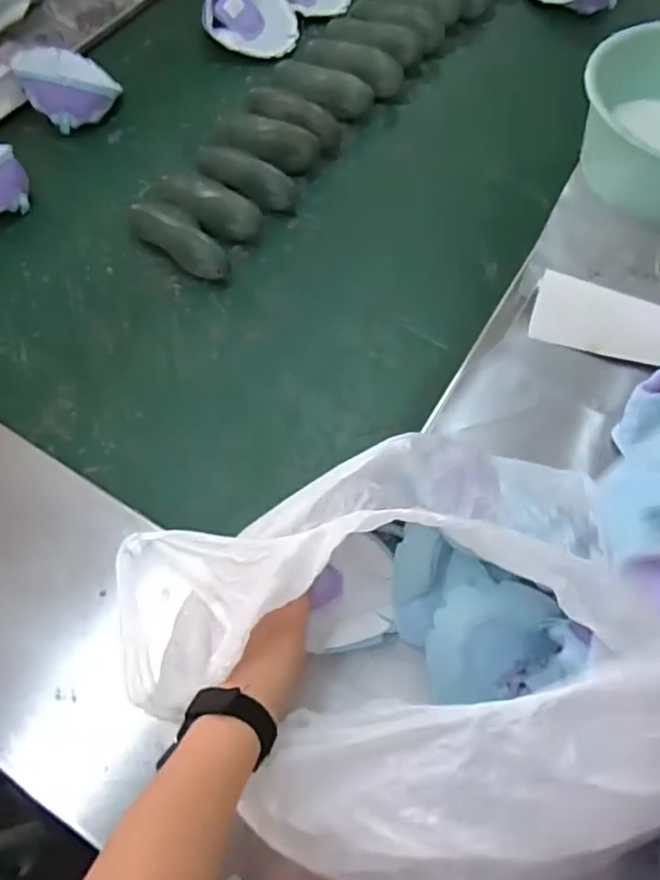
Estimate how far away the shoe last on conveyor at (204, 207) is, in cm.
83.1
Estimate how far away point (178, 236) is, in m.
0.780
